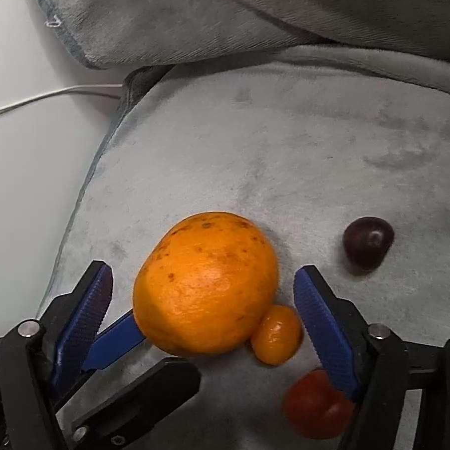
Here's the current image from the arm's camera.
For the large orange at (x=204, y=288) to have a smaller x coordinate than the smooth orange at (x=276, y=340), which way must the x-axis increase across the image: right or left?
a) left
b) right
-> b) right
Split the photo with one vertical cut so the smooth orange at (x=276, y=340) and the large orange at (x=204, y=288) land in different parts: is the smooth orange at (x=276, y=340) in the left or right part?
a) left
b) right
-> b) right
